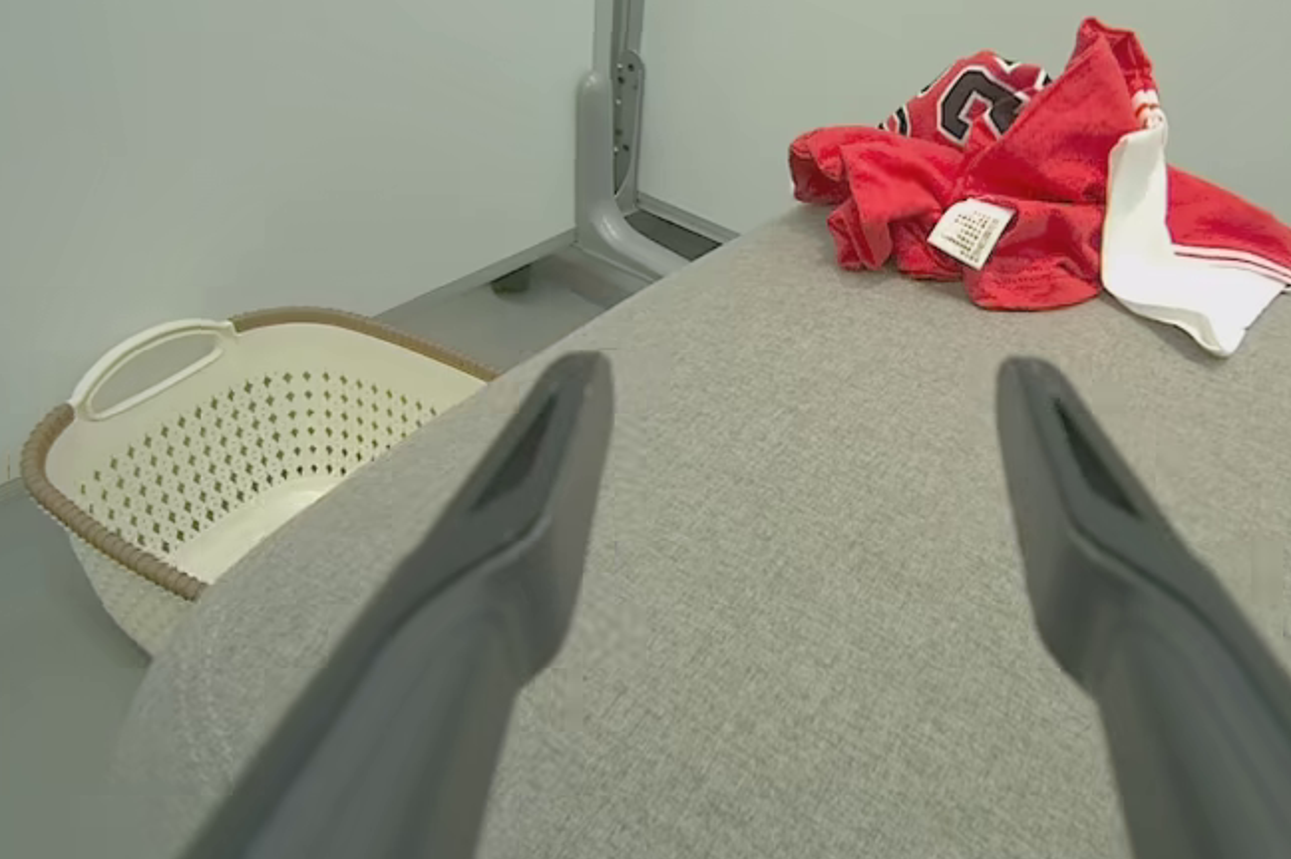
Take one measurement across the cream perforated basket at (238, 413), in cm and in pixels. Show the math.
True size ≈ 24.2 cm
Endpoints: (74, 548), (357, 316)
Apparent size = √((357 - 74)² + (548 - 316)²) = 366 px
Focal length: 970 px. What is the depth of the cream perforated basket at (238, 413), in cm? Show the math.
Depth = focal length · true size / apparent size = 970 · 24.2 / 366 = 64.1 cm
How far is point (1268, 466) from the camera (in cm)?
34.0
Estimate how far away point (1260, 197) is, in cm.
78.5
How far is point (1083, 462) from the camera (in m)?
0.09
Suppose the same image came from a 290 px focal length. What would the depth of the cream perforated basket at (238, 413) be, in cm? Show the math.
Depth = focal length · true size / apparent size = 290 · 24.2 / 366 = 19.2 cm
